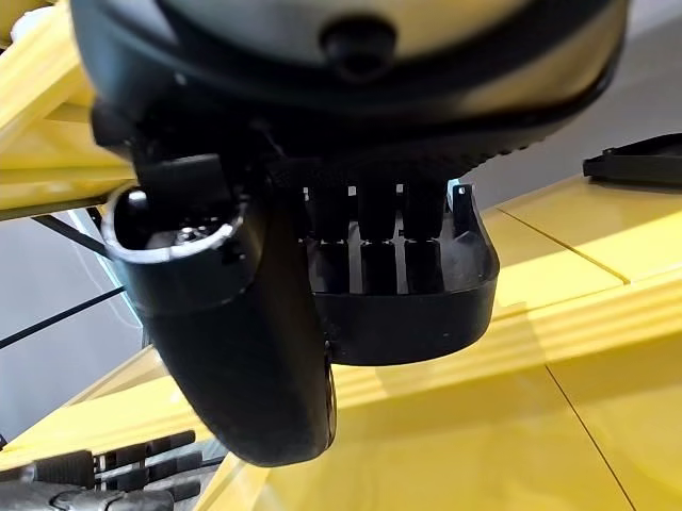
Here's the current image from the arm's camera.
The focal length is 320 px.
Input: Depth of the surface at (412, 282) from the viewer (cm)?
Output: It's about 12.2cm away.
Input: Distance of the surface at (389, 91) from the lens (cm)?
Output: The depth is 4.9cm.
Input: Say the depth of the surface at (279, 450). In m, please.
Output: Approximately 0.085m.
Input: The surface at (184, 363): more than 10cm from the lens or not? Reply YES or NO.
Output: NO
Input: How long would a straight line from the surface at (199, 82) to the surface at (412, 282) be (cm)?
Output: approx 9.5cm
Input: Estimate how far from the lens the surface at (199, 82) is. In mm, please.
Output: Roughly 47mm.
